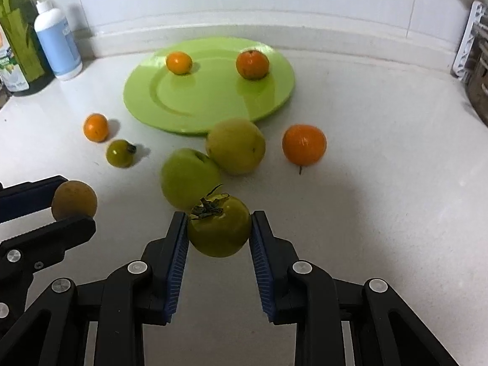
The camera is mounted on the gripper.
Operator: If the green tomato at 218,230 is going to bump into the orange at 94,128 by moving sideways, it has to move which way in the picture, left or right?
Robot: left
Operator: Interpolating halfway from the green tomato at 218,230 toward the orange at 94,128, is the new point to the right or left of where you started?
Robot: left
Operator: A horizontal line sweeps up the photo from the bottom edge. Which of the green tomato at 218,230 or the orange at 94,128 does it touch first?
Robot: the green tomato
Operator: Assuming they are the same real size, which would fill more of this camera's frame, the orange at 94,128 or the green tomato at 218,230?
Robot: the green tomato
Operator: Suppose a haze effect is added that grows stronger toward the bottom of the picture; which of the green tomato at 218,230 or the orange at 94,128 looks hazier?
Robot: the green tomato
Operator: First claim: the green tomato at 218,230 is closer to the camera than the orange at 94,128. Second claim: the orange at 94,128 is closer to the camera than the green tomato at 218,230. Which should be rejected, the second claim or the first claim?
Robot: the second claim
